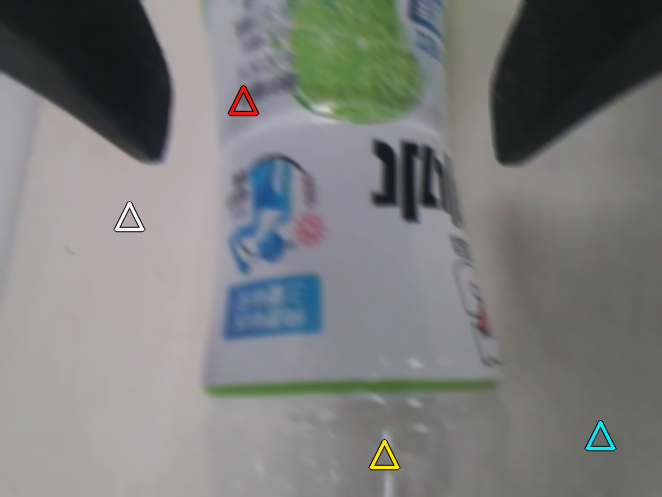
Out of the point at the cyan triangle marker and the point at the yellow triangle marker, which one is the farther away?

The point at the yellow triangle marker

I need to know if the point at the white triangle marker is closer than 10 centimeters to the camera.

No

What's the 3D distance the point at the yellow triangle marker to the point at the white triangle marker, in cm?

17.3 centimeters

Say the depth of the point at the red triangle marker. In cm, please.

11.8 centimeters

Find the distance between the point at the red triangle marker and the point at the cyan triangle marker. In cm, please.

11.7 centimeters

